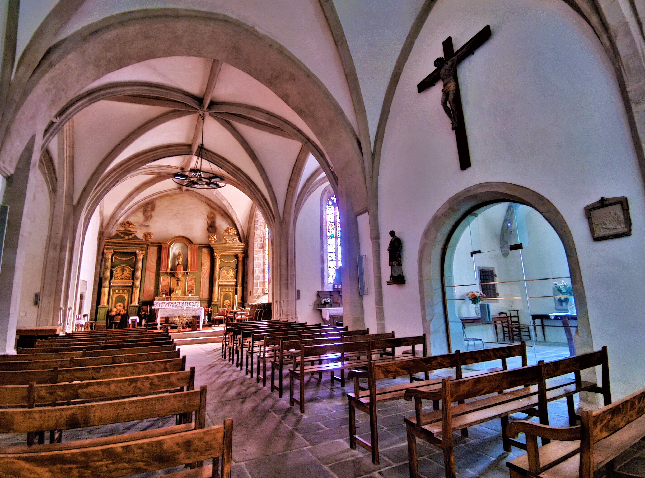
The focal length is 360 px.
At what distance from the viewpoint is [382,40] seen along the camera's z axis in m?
7.15

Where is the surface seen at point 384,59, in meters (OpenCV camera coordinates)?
(1.28, -3.69, 7.32)

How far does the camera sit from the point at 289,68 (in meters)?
7.34

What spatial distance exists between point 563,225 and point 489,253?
148cm

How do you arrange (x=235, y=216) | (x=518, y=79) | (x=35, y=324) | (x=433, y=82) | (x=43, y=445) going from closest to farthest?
(x=43, y=445)
(x=518, y=79)
(x=433, y=82)
(x=35, y=324)
(x=235, y=216)

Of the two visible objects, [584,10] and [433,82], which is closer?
[584,10]

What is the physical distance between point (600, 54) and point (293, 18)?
5196 mm

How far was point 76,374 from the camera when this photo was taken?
118 inches

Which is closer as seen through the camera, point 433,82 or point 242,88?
point 433,82

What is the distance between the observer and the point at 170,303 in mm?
16010

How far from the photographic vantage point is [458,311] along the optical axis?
20.5 feet

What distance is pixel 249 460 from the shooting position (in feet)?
9.25

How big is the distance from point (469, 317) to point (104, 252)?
59.9 feet

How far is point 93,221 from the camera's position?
15.3m

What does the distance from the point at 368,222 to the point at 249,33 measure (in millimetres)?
4417

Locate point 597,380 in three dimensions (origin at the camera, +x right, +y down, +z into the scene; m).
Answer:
(3.09, 1.59, 3.92)

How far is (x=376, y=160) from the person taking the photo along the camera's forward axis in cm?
776

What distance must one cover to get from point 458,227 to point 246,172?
958 centimetres

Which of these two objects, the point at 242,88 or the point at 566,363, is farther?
the point at 242,88

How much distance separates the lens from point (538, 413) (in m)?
3.11

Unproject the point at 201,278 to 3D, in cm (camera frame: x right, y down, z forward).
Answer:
(-666, 219, 2030)

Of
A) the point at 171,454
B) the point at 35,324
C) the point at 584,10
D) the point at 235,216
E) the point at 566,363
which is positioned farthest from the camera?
the point at 235,216

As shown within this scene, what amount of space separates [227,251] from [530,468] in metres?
20.0
